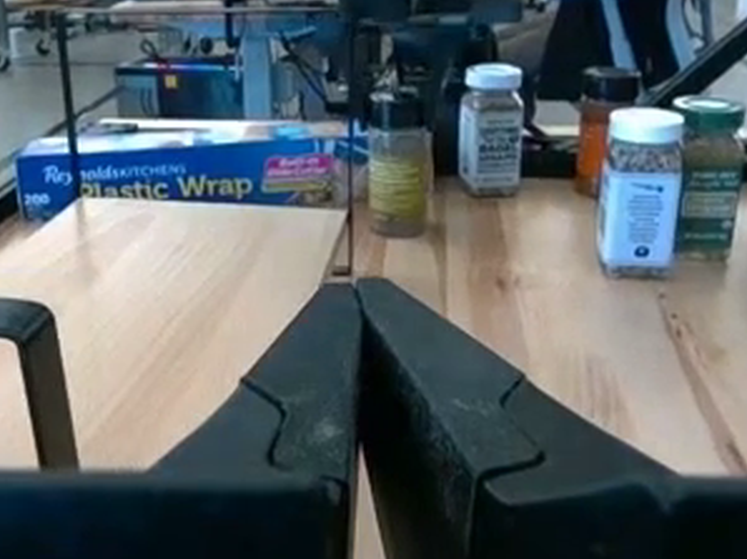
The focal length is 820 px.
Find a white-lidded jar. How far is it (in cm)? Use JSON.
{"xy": [642, 169], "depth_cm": 51.5}
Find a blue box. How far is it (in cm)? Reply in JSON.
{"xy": [259, 164], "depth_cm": 68.0}
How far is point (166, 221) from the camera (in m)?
0.543
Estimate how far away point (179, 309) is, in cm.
42.8
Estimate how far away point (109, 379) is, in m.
0.368
